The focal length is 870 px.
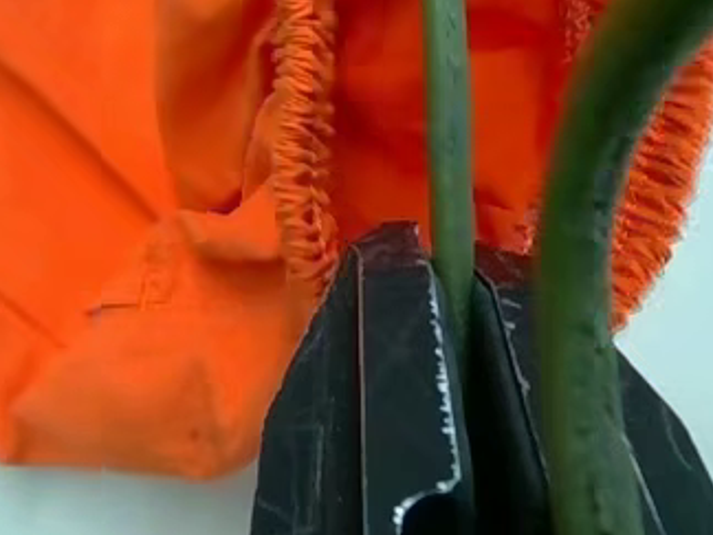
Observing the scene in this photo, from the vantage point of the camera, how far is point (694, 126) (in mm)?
108

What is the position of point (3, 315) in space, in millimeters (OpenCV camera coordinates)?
(-72, 10, 180)

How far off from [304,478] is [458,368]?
18 mm

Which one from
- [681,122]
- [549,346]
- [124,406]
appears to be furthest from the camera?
[124,406]

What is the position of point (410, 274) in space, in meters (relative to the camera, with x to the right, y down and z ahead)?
(0.005, 0.000, 0.077)

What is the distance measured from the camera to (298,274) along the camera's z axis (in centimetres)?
11.0

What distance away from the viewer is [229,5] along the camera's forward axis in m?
0.114

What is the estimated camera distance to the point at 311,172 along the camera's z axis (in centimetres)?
10.8

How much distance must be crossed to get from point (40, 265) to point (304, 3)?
4.20 inches

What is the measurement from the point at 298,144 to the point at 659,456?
2.36 inches

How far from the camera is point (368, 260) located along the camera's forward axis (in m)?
0.080

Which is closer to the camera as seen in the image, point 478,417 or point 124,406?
point 478,417

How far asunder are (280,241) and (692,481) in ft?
0.207

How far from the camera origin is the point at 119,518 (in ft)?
0.632

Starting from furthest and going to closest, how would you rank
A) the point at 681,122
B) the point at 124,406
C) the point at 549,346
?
the point at 124,406 → the point at 681,122 → the point at 549,346

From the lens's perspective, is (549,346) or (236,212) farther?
(236,212)

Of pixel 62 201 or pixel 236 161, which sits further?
pixel 62 201

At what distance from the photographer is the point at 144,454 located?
0.158 meters

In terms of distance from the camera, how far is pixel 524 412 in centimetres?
6.5

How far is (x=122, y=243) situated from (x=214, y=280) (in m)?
0.052

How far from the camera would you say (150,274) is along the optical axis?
0.528ft

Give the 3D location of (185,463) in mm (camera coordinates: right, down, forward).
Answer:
(-29, 34, 154)

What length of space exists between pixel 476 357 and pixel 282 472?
0.020 meters
